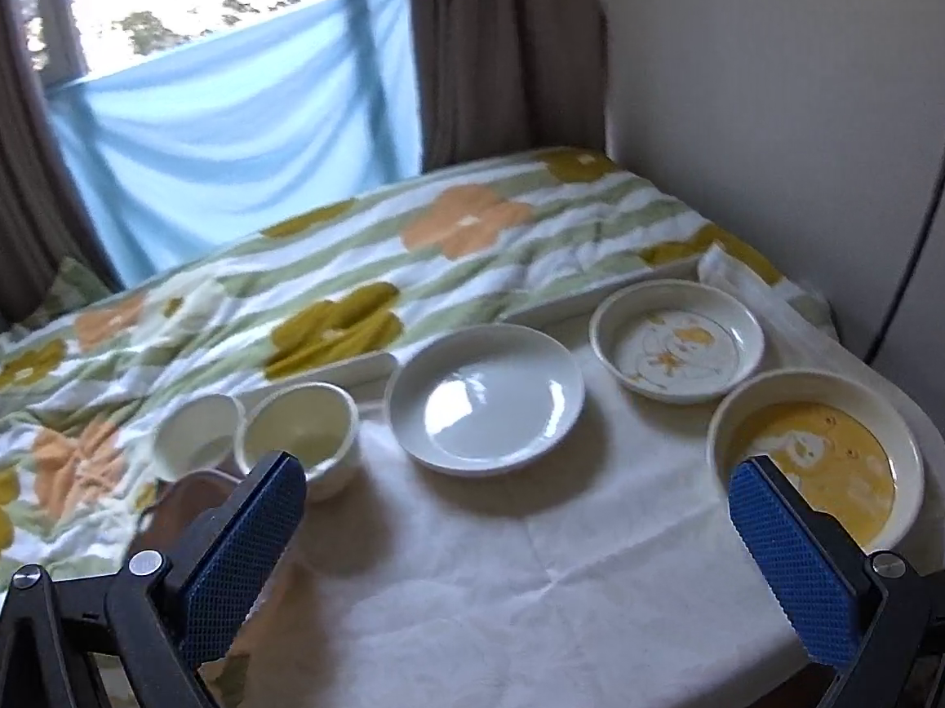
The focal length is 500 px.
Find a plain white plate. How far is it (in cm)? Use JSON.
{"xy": [485, 409], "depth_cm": 47.1}
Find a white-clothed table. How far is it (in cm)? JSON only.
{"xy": [488, 615], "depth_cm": 30.7}
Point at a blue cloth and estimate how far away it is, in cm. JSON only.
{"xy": [235, 117], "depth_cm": 120.8}
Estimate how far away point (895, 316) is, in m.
0.759
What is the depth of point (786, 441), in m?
0.379
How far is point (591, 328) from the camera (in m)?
0.505
